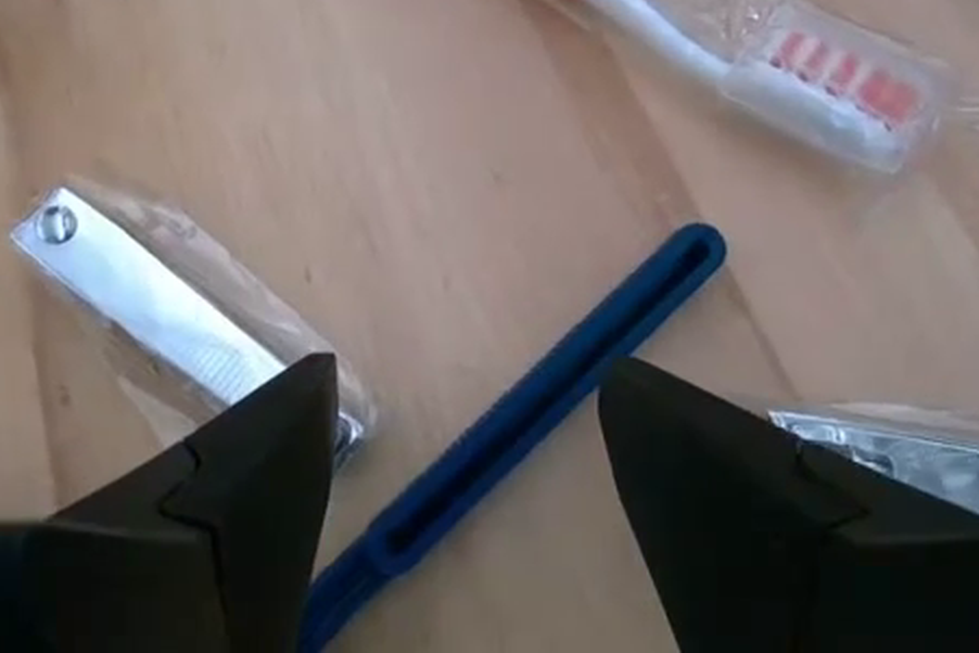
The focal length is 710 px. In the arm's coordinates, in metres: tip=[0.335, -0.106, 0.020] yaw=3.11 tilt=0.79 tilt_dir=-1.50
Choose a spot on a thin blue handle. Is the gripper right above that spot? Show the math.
Thin blue handle: at (450, 489)
Where the gripper would land: (477, 422)
Error right in the image ≈ -0.005 m
Error up in the image ≈ -0.011 m
Image right, in the arm's axes = (cos(yaw), sin(yaw)) = (cos(3.11), sin(3.11)) = (-1.000, 0.032)
Image up, in the arm's axes = (-sin(yaw), cos(yaw)) = (-0.032, -1.000)
Move = error right * image right + error up * image up = -0.005 * (-1.000, 0.032) + (-0.011) * (-0.032, -1.000) = (0.005, 0.011) m
Goal = tip + move = (0.335, -0.106) + (0.005, 0.011) = (0.340, -0.095) m
Length of the move = sqrt(0.005^2 + 0.011^2) = 0.012 m
Lined up (within 0.02 m)? 0.012 < 0.02, so yes
